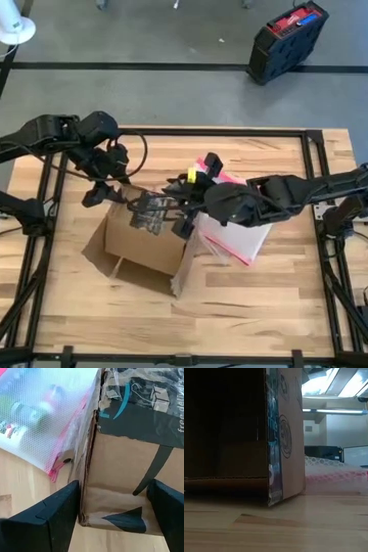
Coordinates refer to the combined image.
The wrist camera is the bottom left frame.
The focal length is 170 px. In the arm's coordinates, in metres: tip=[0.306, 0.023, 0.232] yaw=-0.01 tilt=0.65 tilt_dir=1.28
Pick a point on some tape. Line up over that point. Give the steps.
Tape: pixel (160, 398)
Going straight down, the gripper lands at: (115, 490)
Offset right in the picture ≈ 0.028 m
Offset up in the picture ≈ 0.061 m
Picture right, in the arm's axes = (cos(yaw), sin(yaw)) = (cos(-0.01), sin(-0.01)) = (1.000, -0.010)
Picture up, in the arm's axes = (-sin(yaw), cos(yaw)) = (0.010, 1.000)
Move = offset right × picture right + offset up × picture up = 0.028 × (1.000, -0.010) + 0.061 × (0.010, 1.000) = (0.029, 0.061) m
New position = tip + move = (0.306, 0.023) + (0.029, 0.061) = (0.335, 0.084) m
Distance to move = √(0.029² + 0.061²) = 0.068 m
Lined up already (within 0.02 m)? 0.068 ≥ 0.02, so no
